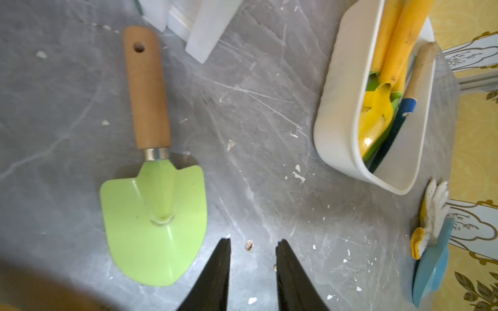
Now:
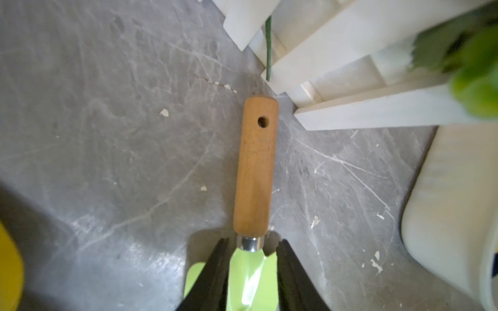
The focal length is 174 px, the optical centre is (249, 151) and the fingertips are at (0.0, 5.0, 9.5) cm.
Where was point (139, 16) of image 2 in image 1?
out of view
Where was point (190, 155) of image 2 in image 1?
[82, 93]
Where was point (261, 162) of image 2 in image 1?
[145, 82]
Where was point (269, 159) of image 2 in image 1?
[152, 79]
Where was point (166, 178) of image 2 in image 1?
[61, 116]
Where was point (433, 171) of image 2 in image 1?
[329, 88]
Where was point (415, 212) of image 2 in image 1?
[320, 125]
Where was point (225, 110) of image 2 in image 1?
[110, 50]
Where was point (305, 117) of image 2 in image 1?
[190, 47]
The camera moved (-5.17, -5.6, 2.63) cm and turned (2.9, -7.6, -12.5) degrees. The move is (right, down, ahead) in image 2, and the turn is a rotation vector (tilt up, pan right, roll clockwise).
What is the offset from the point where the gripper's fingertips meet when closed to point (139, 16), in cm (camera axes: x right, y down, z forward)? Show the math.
In image 1: out of view, so can't triangulate
Depth by eye: about 9.6 cm
Right of the camera: about -6.1 cm
Down from the camera: about -7.0 cm
From the fingertips = (right, down, depth) - fingertips = (-6.1, -7.0, 9.6) - (0.0, 5.0, 9.5) = (-6.1, -12.0, 0.1) cm
Would the fingertips close on that exact spot? no
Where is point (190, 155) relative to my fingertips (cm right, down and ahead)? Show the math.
In image 1: (82, 93)
Lens distortion: small
With the camera's turn undone = (82, 93) rotated by (-2.9, 7.6, 12.5) degrees = (137, 80)
Shift in y = 80 - 155 = -75 px
Pixels from centre = 80 - 151 = -71 px
Depth = (focal length * move down - pixels from centre * move ahead) / shift = (174 * (-5.6) - (-71) * 2.63) / (-75) = (-974.4 - (-186.73)) / (-75) = -787.67 / (-75) = 10.5 cm
Right of the camera = (x - centre x) * depth / focal length = (190 - 249) * 10.5 / 174 = -3.6 cm
Down from the camera = (y - centre y) * depth / focal length = (155 - 151) * 10.5 / 174 = 0.2 cm
From the fingertips = (right, down, depth) - fingertips = (-3.6, 0.2, 10.5) - (0.0, 5.0, 9.5) = (-3.6, -4.8, 1.0) cm
Would the fingertips close on that exact spot? no
